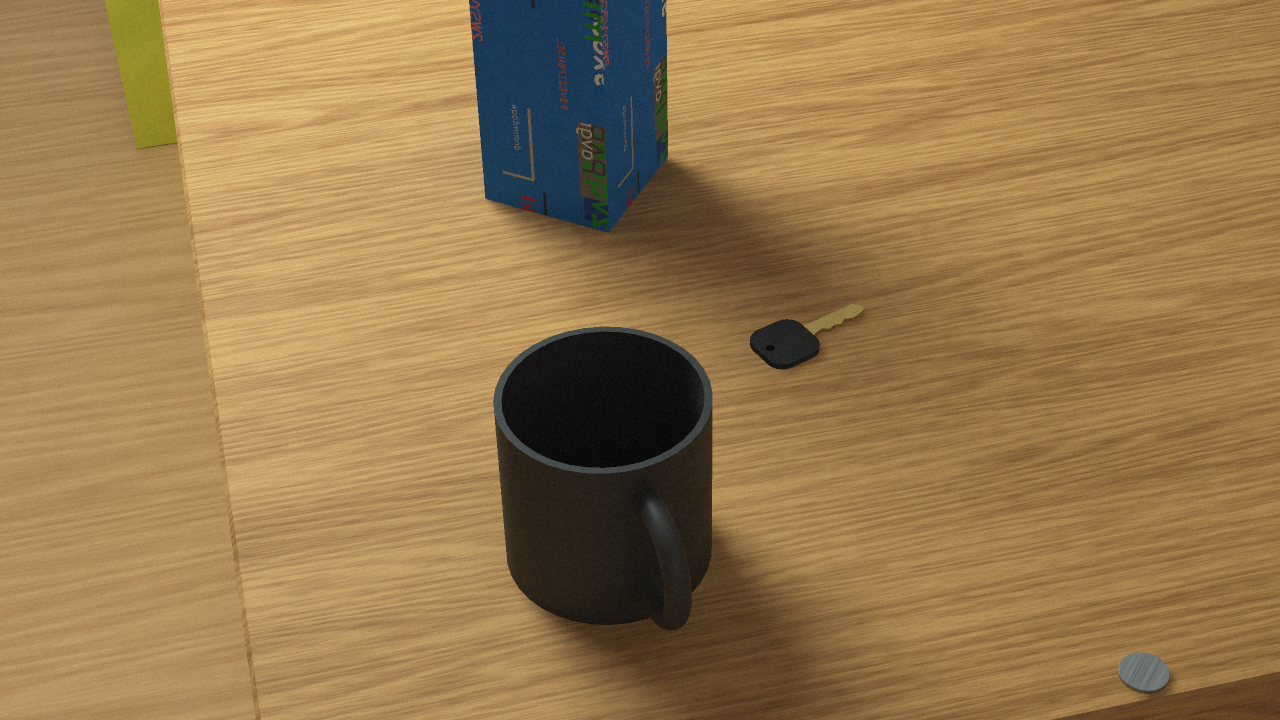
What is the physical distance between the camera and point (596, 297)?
94.9 centimetres

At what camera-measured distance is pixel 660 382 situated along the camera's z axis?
0.81 m

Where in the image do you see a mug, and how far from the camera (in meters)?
(611, 513), 0.761 meters

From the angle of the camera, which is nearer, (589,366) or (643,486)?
(643,486)

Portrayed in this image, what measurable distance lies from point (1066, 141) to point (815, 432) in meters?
0.25

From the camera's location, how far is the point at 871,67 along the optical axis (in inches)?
42.78

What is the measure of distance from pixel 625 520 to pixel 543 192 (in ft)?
0.87

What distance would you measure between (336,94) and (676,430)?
0.34m

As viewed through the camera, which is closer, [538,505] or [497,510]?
[538,505]

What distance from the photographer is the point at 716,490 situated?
85.4 centimetres

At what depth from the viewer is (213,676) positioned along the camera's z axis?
6.106 feet

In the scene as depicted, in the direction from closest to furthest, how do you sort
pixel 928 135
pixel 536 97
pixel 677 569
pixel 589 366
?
pixel 677 569
pixel 589 366
pixel 536 97
pixel 928 135

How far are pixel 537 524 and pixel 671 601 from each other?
63 mm

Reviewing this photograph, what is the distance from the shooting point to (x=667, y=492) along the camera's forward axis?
76.4cm

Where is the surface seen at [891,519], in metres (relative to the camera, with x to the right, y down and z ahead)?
(0.101, 0.064, 0.840)

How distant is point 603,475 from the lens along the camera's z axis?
2.455 feet

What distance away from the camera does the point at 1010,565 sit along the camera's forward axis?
82.0cm

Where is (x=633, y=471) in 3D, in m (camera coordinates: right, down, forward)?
(-0.002, 0.040, 0.749)

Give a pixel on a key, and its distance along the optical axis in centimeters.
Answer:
[797,337], 92.1 centimeters
